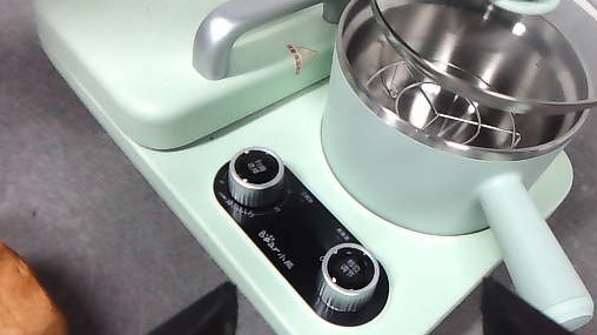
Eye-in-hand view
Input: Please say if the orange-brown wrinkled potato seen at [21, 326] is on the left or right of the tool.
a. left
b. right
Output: a
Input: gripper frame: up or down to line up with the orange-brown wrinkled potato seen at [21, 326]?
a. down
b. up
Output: a
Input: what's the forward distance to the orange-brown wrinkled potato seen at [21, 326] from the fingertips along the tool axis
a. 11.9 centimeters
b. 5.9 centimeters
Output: a
